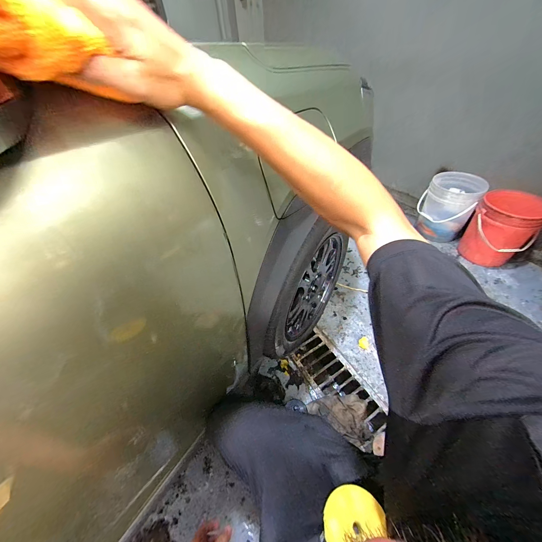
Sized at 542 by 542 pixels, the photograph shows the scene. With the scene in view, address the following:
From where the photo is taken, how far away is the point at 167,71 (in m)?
0.229

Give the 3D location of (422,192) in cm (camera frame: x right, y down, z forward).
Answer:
(103.2, -53.1, 161.8)

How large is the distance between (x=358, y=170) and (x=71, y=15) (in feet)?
0.932

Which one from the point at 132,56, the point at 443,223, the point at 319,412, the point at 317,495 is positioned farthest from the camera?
the point at 443,223

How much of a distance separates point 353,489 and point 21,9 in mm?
651

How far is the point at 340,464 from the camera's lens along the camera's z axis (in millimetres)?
482

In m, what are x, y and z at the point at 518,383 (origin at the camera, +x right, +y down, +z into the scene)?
(0.165, 0.075, 0.158)

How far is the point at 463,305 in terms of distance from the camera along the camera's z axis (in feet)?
0.665

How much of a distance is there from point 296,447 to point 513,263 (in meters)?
1.570

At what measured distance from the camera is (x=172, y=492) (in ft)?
2.609

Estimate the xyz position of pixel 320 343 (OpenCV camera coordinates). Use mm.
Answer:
(239, 350, 1148)

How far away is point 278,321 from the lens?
2.543 feet

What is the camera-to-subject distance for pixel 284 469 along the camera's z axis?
0.488 m

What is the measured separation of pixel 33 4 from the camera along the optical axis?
157 millimetres

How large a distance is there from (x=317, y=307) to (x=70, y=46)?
42.93 inches

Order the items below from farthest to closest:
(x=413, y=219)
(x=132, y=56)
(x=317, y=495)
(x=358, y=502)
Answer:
(x=413, y=219) > (x=317, y=495) > (x=358, y=502) > (x=132, y=56)

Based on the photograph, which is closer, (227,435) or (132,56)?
(132,56)

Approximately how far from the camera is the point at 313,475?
18.51 inches

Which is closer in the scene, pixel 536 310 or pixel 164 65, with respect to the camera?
pixel 164 65

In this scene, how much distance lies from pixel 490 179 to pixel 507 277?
0.567 metres

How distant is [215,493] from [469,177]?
6.464 feet

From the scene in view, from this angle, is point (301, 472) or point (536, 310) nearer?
point (301, 472)

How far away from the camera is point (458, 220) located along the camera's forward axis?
1417mm
